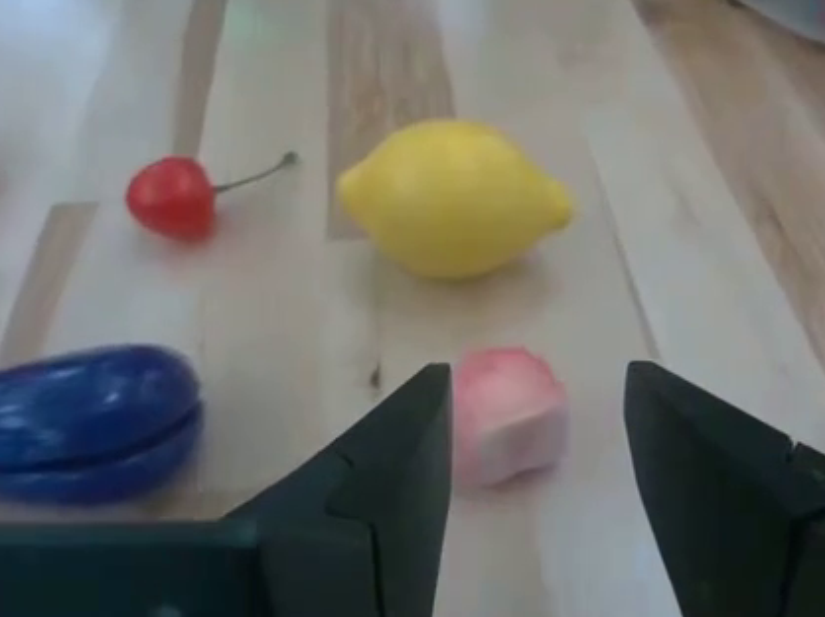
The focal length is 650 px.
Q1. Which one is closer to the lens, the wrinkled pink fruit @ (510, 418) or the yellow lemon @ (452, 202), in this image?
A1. That would be the wrinkled pink fruit.

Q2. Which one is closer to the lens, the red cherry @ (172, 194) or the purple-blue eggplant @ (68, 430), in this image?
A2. That would be the purple-blue eggplant.

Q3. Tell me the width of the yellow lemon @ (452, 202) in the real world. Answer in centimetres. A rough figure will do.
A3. It's about 5 cm across.

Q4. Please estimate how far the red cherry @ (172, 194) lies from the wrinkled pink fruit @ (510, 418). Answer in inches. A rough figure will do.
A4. I get 5 in.

